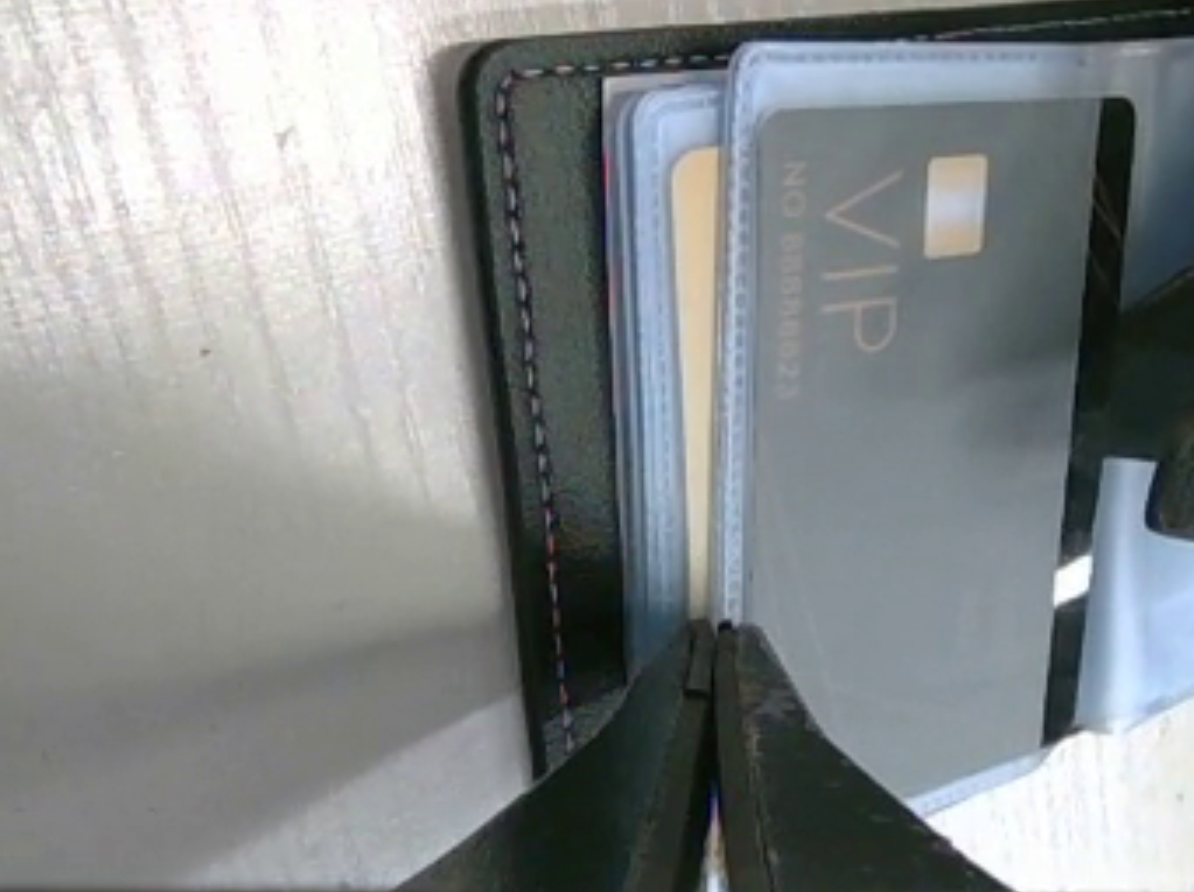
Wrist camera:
For it to be horizontally centred in the picture, the grey VIP card at (919, 236) would have to travel to the left.
With respect to the grey VIP card at (919, 236), the card holder at (530, 89) is positioned to the left in the frame.
